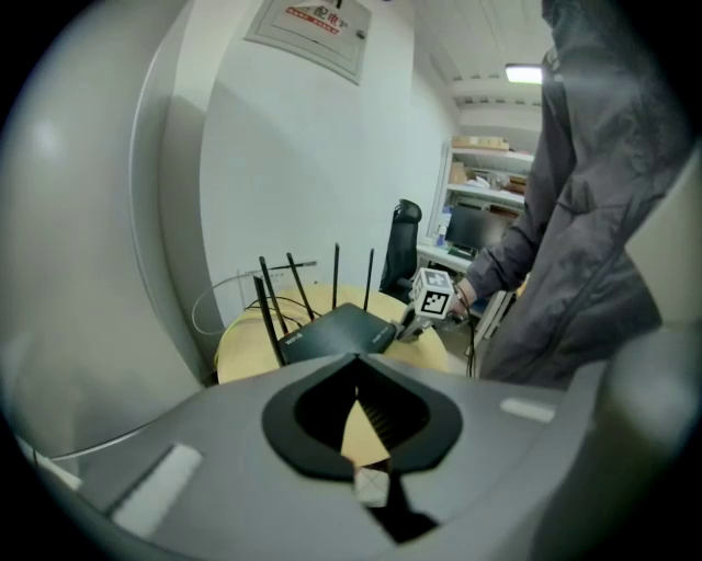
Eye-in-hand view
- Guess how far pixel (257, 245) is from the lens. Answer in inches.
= 19.5
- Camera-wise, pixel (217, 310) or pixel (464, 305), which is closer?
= pixel (464, 305)
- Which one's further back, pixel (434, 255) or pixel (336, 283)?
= pixel (434, 255)
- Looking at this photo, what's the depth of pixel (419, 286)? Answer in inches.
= 13.2
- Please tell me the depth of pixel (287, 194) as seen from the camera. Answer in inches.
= 19.5
